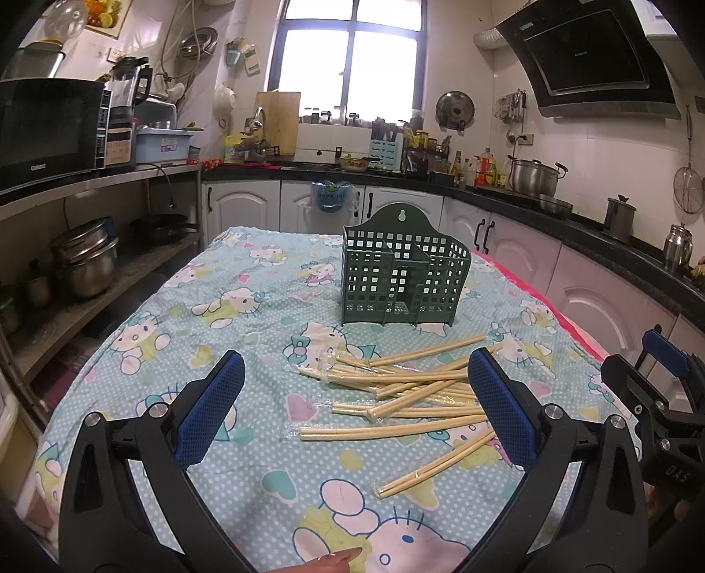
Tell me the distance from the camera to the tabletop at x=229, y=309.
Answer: 36.8 cm
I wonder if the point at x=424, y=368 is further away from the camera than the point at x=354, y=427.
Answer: yes
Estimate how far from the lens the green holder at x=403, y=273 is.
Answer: 37.0 cm
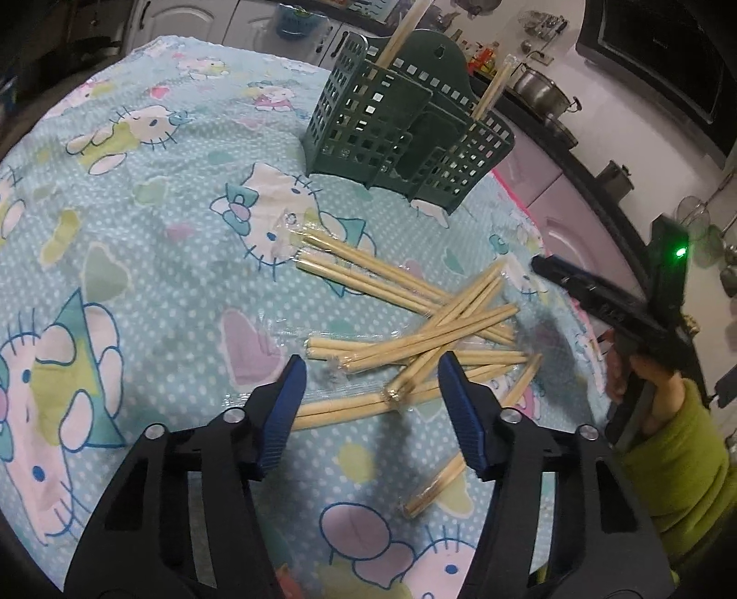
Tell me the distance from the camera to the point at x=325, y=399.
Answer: 12.4 cm
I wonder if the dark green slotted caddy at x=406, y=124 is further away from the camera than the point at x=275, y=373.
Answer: yes
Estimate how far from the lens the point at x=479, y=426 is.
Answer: 7.1 cm
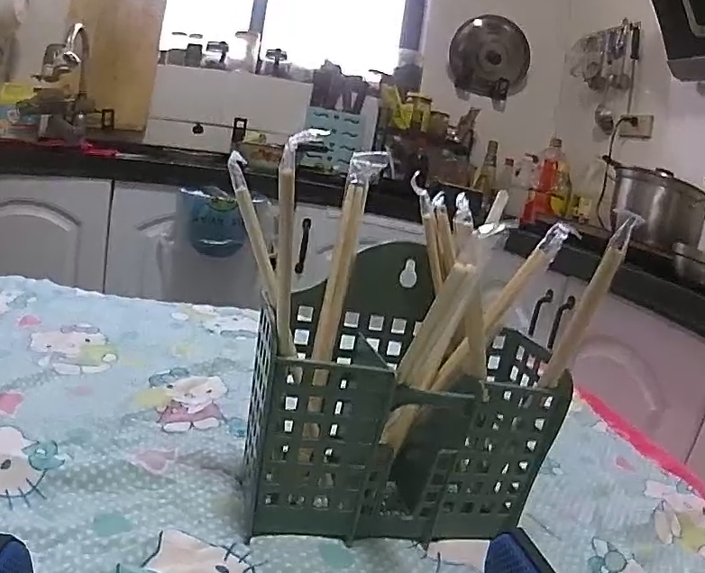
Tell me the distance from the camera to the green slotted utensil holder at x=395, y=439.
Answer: 28.6 cm
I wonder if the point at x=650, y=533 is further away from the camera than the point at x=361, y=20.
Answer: no
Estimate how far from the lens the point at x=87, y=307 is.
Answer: 59.4 cm
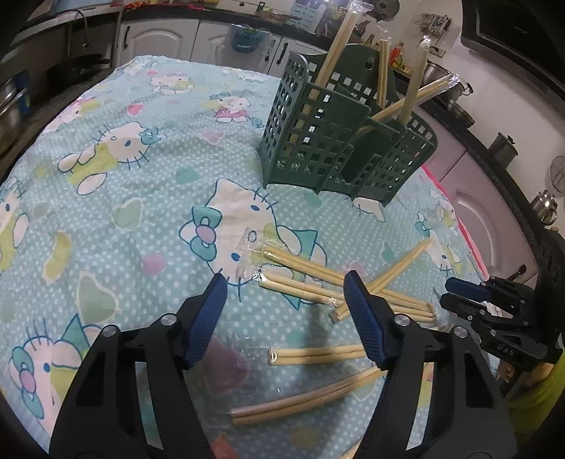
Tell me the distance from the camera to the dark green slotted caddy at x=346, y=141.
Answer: 18.0 cm
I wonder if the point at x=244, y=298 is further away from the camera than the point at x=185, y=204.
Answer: no
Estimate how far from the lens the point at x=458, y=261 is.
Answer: 26.4 cm
